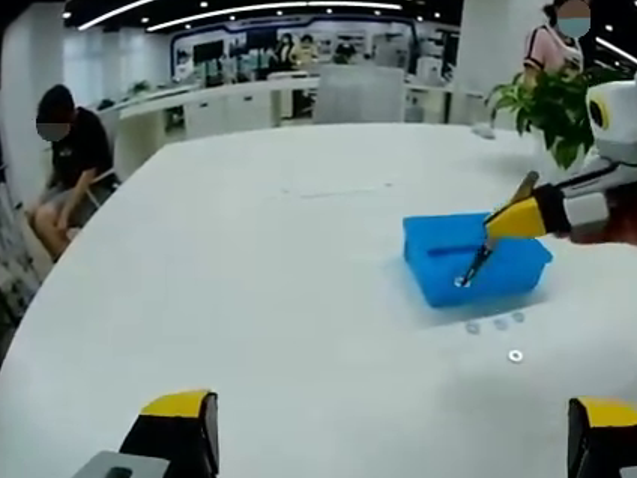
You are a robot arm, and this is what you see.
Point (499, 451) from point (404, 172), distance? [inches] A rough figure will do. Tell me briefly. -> Estimated: 23 inches.
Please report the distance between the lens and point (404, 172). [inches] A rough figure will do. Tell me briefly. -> 27 inches, roughly.
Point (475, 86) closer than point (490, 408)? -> nope
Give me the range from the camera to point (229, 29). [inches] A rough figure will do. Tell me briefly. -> Roughly 183 inches from the viewpoint.
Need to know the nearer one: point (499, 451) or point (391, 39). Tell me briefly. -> Going with point (499, 451).
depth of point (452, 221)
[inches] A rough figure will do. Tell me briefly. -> 16 inches from the camera.
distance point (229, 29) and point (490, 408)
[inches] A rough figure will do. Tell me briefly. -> Around 242 inches.
